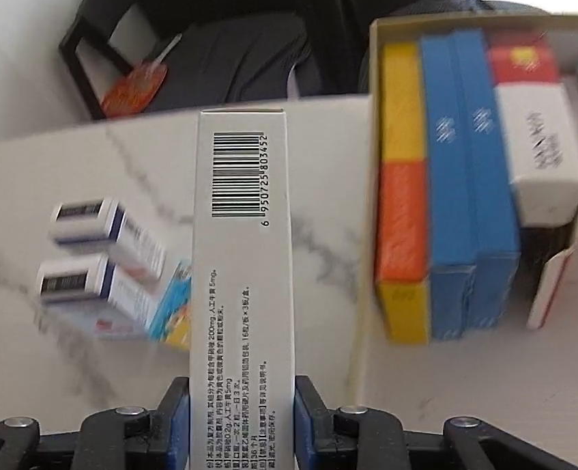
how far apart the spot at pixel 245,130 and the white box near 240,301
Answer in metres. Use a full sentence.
From the spot at pixel 245,130 to the white box near 240,301 it is 0.051 metres.
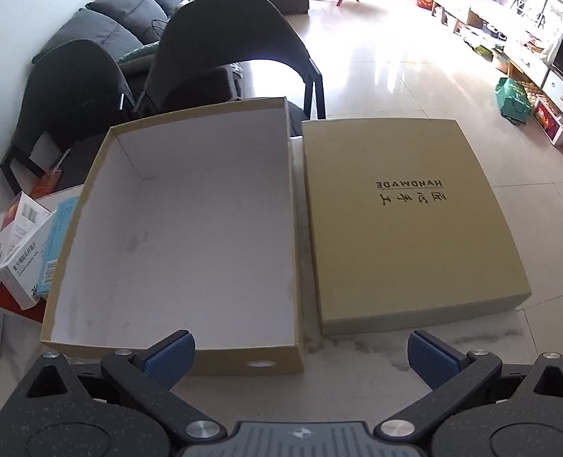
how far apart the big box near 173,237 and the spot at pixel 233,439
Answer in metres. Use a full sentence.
From the big box near 173,237 to the spot at pixel 233,439 it is 0.385 metres.
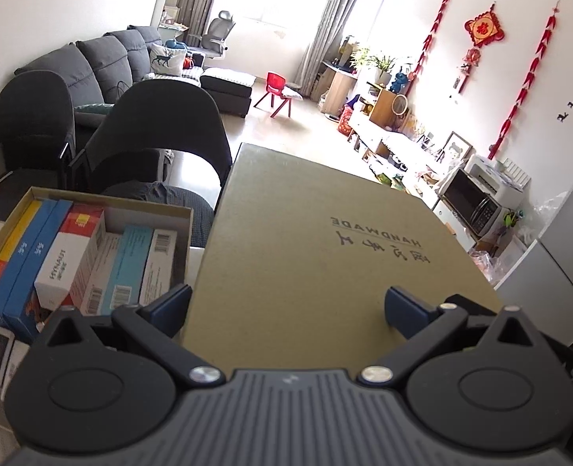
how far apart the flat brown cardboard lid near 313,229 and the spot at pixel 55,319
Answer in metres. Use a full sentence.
From the flat brown cardboard lid near 313,229 to the spot at pixel 55,319 it is 0.151 metres.
